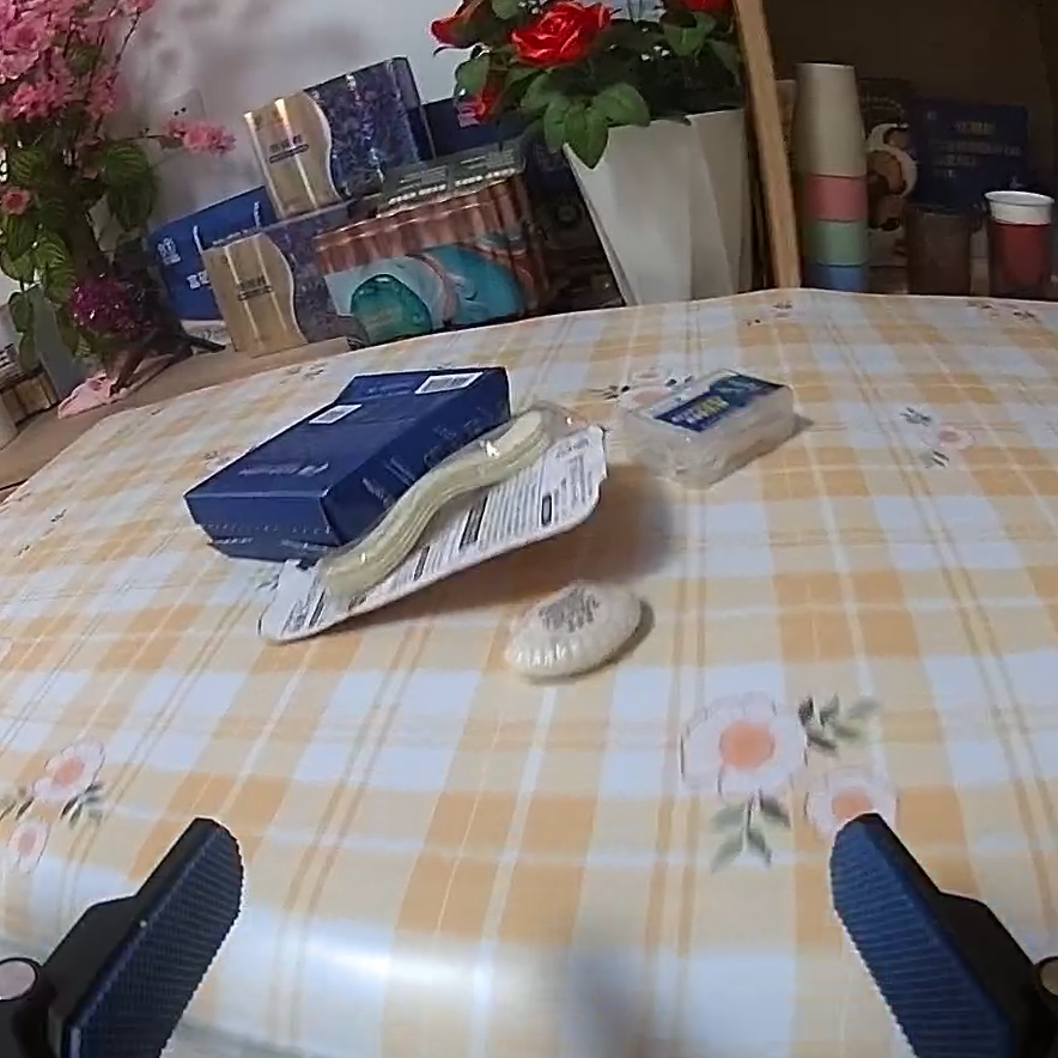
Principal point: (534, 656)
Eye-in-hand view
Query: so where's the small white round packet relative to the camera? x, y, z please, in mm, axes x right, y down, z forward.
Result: [12, 3, 252]
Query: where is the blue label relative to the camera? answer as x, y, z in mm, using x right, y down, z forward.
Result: [79, -97, 332]
